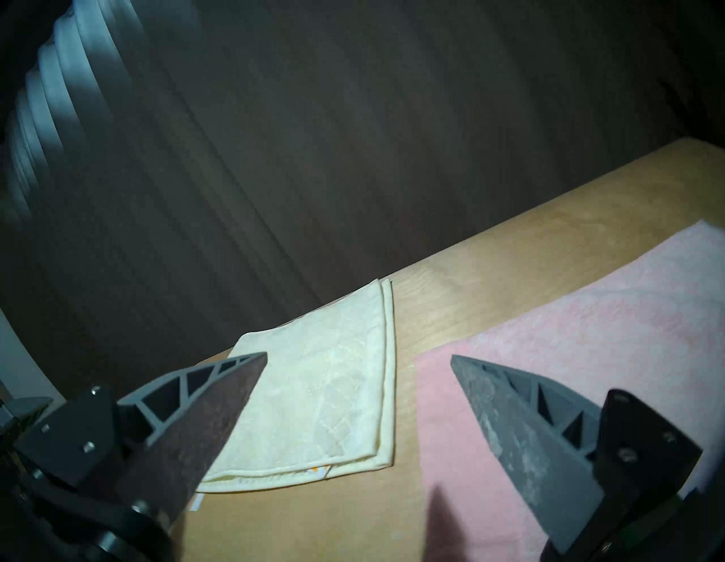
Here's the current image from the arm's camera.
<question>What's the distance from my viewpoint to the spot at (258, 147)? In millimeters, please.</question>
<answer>about 961 millimeters</answer>
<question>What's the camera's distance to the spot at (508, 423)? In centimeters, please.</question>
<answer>about 7.2 centimeters</answer>
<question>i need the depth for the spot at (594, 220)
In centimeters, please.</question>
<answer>about 30.4 centimeters</answer>
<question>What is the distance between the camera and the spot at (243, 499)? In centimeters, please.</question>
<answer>about 23.6 centimeters</answer>
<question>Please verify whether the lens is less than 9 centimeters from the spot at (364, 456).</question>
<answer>no</answer>
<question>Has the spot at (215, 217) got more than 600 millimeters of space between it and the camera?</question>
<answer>yes</answer>
